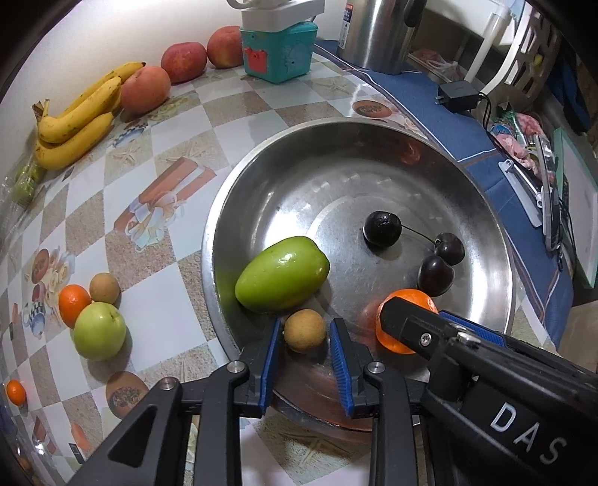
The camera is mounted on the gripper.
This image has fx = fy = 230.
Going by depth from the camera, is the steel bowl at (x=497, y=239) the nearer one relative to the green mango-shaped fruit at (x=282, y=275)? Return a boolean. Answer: False
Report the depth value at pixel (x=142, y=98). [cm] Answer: 17.7 centimeters.
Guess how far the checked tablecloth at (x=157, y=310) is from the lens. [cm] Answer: 13.8 centimeters.
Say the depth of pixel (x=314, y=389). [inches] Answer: 4.7 inches.
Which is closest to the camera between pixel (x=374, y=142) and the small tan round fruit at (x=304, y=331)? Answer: The small tan round fruit at (x=304, y=331).
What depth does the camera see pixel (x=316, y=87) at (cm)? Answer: 23.1 centimeters.
